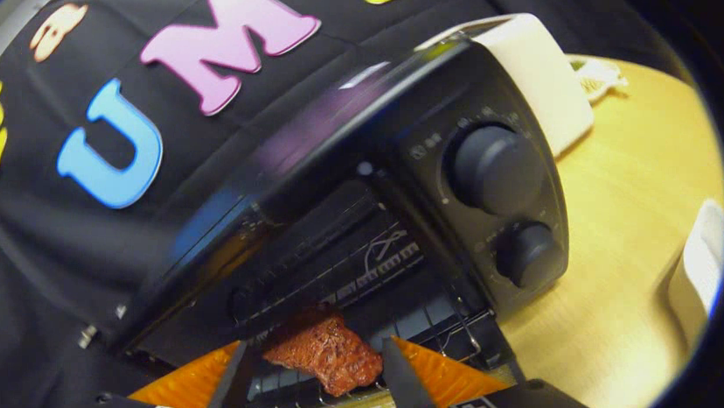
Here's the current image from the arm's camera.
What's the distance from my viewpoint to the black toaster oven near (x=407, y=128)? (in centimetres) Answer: Roughly 9.0 centimetres.
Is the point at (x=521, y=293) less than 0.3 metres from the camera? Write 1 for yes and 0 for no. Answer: 1
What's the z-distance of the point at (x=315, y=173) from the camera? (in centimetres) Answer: About 9.2 centimetres from the camera.
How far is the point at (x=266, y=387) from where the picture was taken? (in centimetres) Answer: 20.9 centimetres, roughly.
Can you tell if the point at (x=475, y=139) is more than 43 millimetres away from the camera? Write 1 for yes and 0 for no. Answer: 1
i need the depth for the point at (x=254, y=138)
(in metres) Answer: The point at (x=254, y=138) sits about 0.593 metres away.
